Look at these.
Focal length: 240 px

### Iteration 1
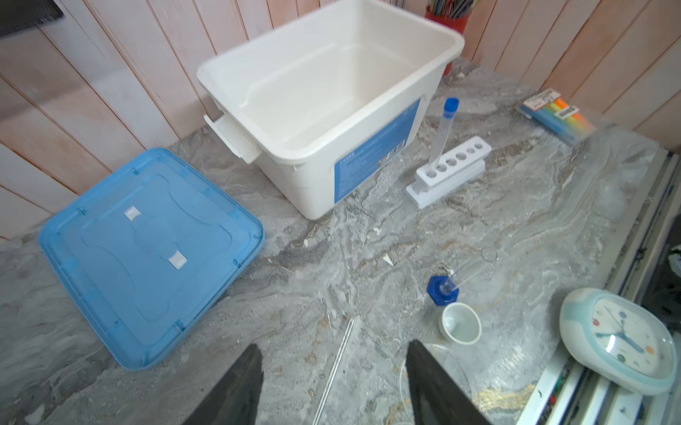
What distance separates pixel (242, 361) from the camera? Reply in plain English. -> The camera is separated from pixel (242, 361) by 8.3 cm.
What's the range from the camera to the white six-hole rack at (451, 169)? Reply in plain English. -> Measured from the camera, the white six-hole rack at (451, 169) is 38.7 cm away.
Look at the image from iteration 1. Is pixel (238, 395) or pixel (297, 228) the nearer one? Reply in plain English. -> Measured from the camera, the closer of pixel (238, 395) and pixel (297, 228) is pixel (238, 395).
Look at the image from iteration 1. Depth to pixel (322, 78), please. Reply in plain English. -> The z-distance from the camera to pixel (322, 78) is 47.2 cm.

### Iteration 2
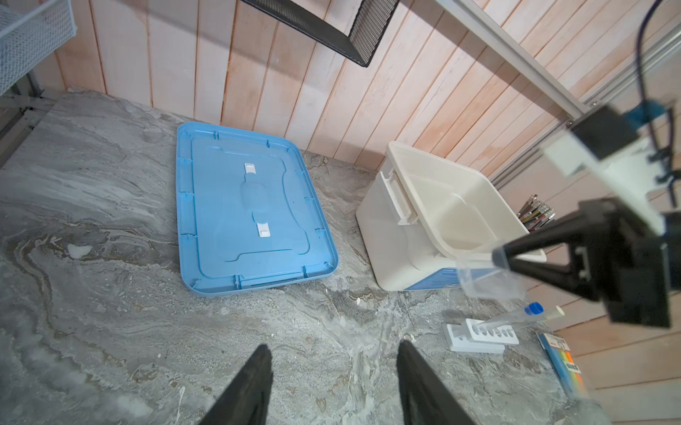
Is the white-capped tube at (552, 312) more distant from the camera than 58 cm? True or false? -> False.
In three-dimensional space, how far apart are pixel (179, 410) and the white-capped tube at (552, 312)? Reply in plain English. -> Measured point to point, pixel (179, 410) and the white-capped tube at (552, 312) are 53.1 cm apart.
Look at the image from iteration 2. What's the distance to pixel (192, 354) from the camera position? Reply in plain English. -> The picture puts pixel (192, 354) at a depth of 27.6 cm.
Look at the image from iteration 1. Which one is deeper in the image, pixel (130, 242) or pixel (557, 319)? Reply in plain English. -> Comparing how far pixel (557, 319) and pixel (130, 242) are from the camera, the farther is pixel (130, 242).
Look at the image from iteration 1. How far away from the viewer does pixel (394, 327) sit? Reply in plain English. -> Along the camera's viewing axis, pixel (394, 327) is 32.3 cm out.
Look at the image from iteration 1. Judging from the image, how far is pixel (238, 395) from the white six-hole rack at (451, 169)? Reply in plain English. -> Pixel (238, 395) and the white six-hole rack at (451, 169) sit about 40.5 cm from each other.
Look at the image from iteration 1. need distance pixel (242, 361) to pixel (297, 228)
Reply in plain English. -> The distance of pixel (242, 361) from pixel (297, 228) is about 32.1 cm.
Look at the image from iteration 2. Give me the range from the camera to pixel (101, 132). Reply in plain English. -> The camera sees pixel (101, 132) at a depth of 38.3 cm.
